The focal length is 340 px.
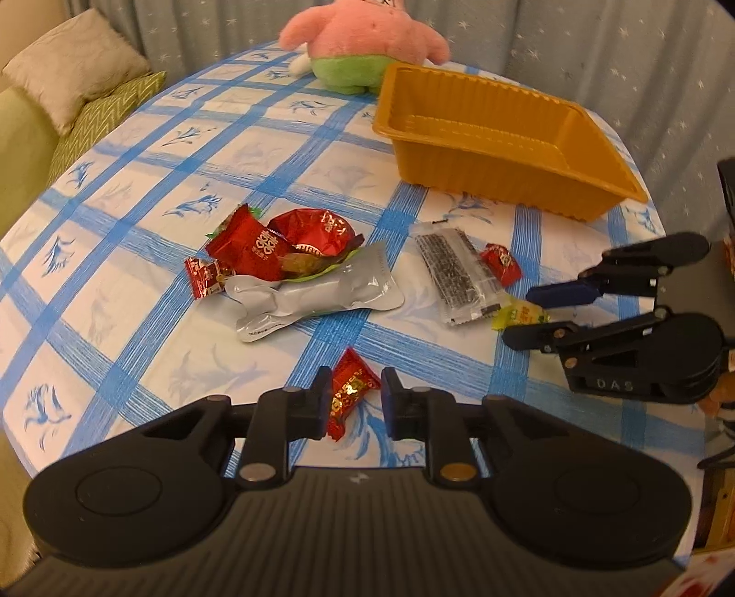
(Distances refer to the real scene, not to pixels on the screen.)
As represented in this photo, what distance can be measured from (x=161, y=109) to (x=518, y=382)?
0.588 metres

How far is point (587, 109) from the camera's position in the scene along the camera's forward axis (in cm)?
53.4

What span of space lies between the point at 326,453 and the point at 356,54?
436 millimetres

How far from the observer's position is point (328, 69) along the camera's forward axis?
0.389 metres

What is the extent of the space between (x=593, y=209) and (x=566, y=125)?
17.1 centimetres

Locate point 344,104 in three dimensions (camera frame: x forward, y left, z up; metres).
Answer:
(0.414, 0.019, 0.251)

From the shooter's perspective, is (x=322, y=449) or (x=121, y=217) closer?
(x=322, y=449)

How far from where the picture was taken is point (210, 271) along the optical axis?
222mm

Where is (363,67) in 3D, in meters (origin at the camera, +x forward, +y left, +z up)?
(0.380, -0.006, 0.292)

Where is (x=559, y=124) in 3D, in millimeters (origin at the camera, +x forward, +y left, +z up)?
(368, -273, 226)

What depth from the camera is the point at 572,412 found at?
0.190 m

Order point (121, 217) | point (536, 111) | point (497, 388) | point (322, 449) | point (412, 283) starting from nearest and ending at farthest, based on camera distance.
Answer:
point (322, 449) → point (497, 388) → point (412, 283) → point (121, 217) → point (536, 111)

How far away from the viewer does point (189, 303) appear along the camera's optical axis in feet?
0.754

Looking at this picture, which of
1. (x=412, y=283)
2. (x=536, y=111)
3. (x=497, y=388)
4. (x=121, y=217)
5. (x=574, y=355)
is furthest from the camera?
(x=536, y=111)

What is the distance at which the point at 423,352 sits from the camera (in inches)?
8.55

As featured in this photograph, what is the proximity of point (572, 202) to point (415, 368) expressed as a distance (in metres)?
0.231

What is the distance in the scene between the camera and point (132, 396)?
0.185 meters

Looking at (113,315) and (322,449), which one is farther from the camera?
(113,315)

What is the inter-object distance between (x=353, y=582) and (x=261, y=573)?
13mm

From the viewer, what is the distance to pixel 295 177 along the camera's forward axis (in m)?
0.319

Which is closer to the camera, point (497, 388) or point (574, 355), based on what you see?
point (574, 355)

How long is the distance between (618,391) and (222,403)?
0.168 m

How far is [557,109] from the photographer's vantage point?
1.167 feet
